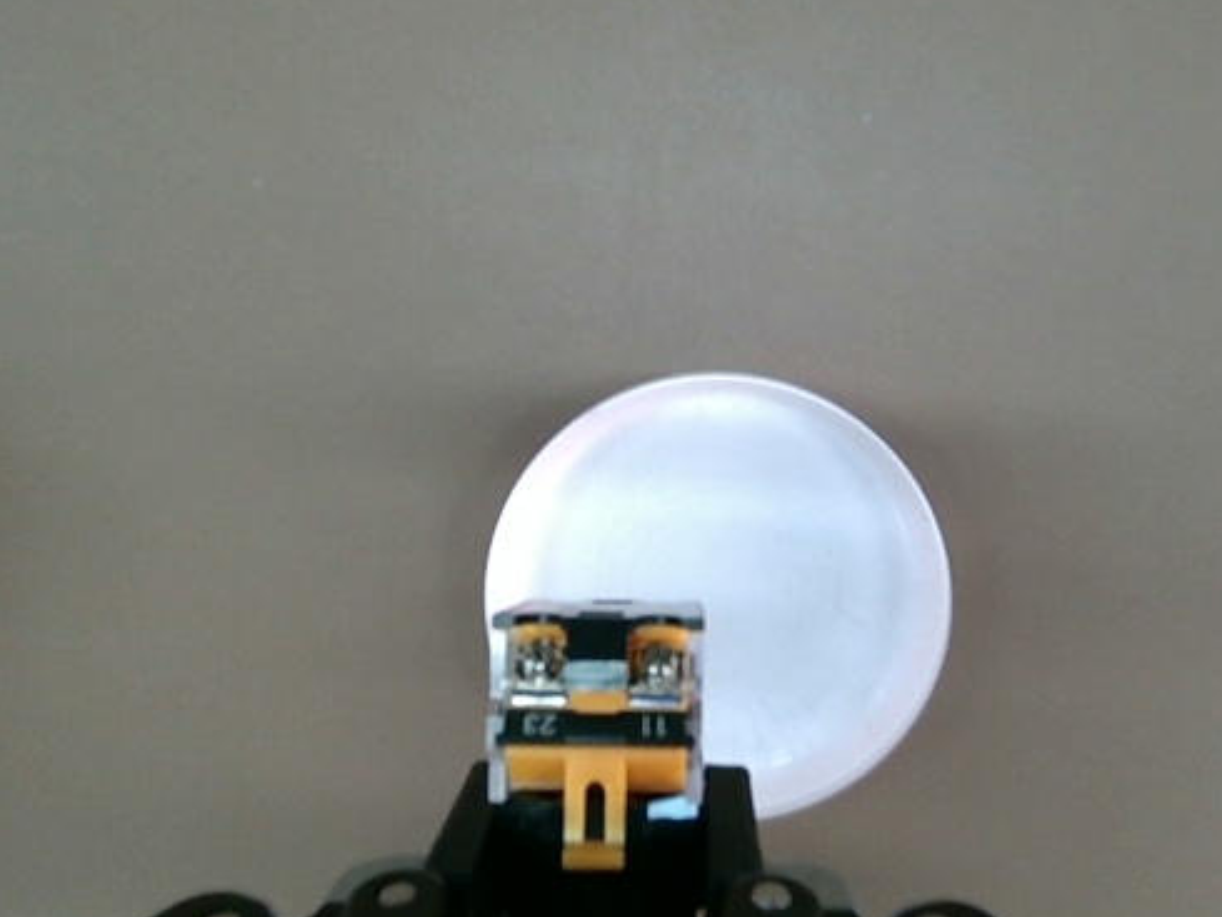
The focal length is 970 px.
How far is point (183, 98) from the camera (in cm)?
38.2
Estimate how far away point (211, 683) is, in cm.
42.2
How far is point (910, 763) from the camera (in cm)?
41.0
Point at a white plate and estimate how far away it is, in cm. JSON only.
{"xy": [735, 493], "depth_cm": 38.9}
